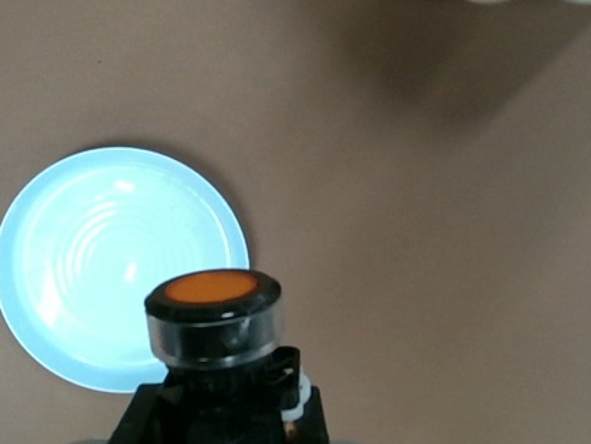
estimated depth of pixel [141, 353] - 43 cm
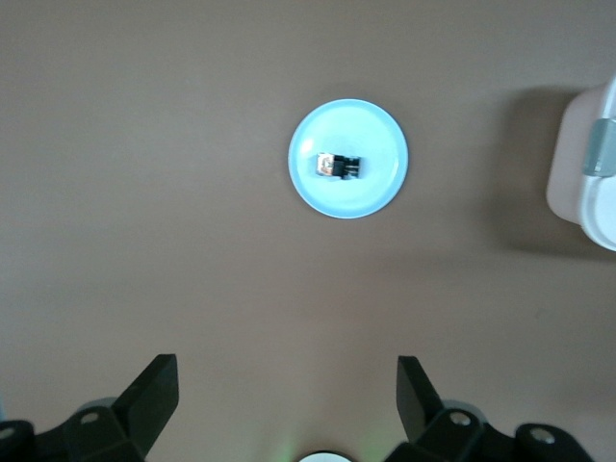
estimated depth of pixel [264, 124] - 61 cm
